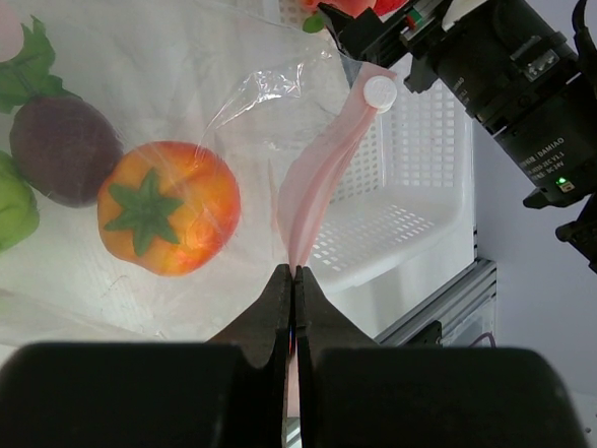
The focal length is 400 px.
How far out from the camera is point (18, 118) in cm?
26.6

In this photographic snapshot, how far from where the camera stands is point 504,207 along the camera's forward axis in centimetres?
74.2

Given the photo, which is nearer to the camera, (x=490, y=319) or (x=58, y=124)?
(x=58, y=124)

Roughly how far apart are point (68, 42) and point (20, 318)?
20.5 cm

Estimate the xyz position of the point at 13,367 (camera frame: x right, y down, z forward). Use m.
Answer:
(-0.024, 0.012, 0.033)

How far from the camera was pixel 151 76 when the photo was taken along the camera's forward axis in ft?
1.061

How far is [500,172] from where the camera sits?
72.1 cm

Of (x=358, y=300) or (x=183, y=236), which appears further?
(x=358, y=300)

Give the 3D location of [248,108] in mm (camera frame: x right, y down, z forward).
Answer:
(-48, -110, 374)

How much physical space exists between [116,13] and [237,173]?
0.158 meters

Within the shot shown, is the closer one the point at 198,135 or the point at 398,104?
the point at 198,135

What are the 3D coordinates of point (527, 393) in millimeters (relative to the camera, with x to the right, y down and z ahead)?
(18, 14, 31)

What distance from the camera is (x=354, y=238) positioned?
43.0cm

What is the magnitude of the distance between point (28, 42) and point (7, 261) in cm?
15.2

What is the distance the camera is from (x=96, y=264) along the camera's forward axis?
1.042 ft

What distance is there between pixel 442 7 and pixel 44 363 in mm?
214

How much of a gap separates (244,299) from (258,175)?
130mm

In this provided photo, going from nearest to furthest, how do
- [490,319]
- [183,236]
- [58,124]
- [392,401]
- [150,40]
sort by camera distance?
[392,401] < [183,236] < [58,124] < [150,40] < [490,319]

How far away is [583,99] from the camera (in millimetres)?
192

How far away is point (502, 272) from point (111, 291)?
2.425 feet

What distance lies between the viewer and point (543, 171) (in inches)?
8.31

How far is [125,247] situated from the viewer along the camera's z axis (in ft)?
0.749

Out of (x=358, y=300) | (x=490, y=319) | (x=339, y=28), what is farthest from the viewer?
(x=490, y=319)
